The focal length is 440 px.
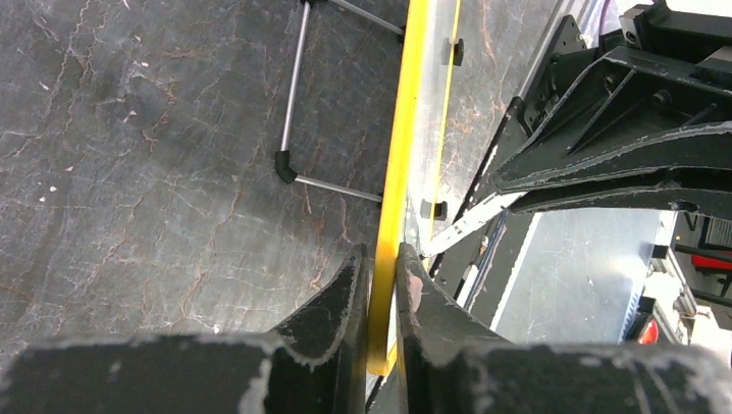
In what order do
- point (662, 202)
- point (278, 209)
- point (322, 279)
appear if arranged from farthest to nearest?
1. point (322, 279)
2. point (278, 209)
3. point (662, 202)

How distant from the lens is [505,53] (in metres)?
0.51

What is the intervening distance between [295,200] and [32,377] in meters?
0.31

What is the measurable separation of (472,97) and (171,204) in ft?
1.06

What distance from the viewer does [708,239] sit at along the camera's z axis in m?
3.90

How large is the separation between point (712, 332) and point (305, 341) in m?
1.15

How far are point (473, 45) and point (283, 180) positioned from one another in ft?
0.90

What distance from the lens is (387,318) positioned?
87 mm

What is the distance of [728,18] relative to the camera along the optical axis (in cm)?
15.8

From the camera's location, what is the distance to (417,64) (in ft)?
0.44

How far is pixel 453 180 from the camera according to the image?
457 millimetres

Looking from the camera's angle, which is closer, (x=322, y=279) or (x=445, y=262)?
(x=322, y=279)

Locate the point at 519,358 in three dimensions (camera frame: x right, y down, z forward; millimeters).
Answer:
(12, 12, 34)

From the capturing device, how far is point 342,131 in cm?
36.9

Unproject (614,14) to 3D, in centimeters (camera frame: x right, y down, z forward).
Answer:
(40.9, -31.6, 69.5)

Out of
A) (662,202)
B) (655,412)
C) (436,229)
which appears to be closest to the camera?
(655,412)

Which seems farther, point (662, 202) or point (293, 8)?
point (293, 8)

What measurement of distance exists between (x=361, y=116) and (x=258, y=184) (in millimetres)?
111

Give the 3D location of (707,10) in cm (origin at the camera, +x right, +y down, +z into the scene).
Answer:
(56.4, -32.4, 68.8)

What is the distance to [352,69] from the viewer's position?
0.37 metres

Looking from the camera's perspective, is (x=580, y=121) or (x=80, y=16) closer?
(x=580, y=121)

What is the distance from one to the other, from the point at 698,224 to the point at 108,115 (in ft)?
16.52

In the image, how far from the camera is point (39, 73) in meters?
0.24
